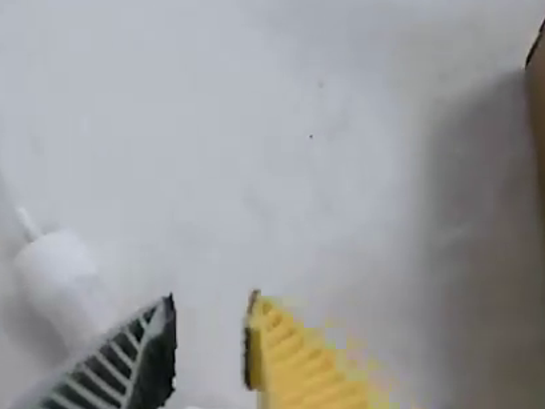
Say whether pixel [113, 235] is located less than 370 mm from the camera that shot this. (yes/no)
yes
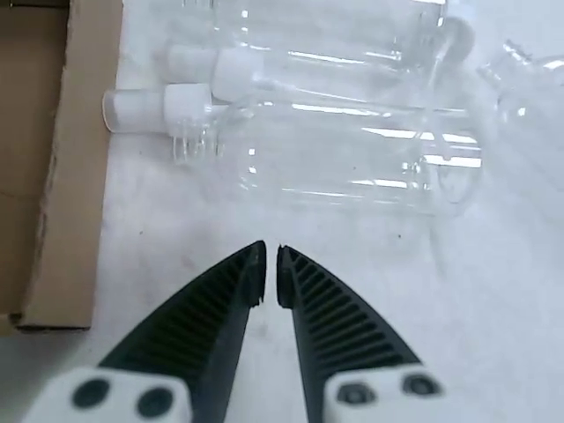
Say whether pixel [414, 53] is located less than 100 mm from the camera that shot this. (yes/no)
no
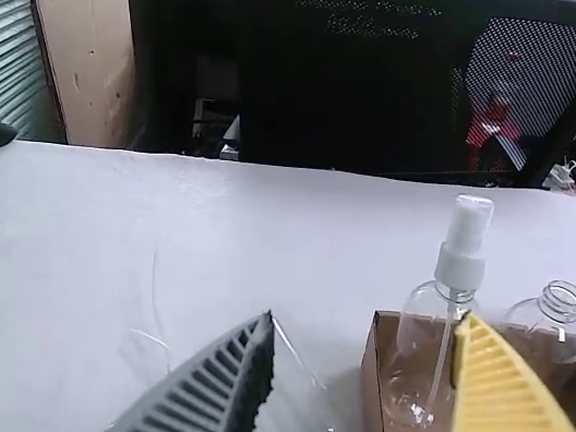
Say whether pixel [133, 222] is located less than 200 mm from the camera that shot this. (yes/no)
no
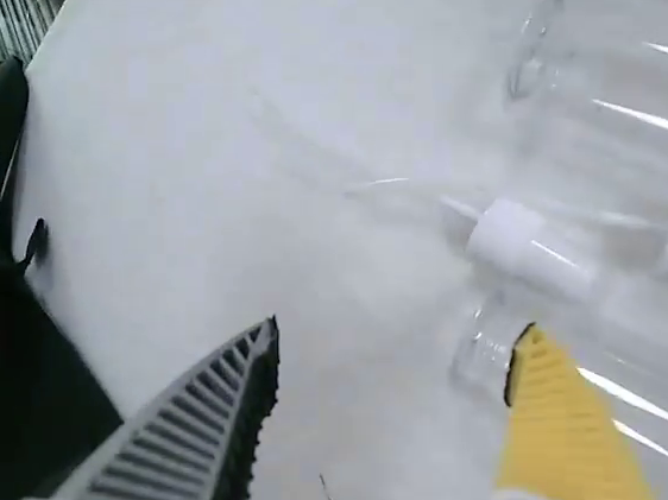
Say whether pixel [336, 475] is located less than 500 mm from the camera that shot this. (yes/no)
yes
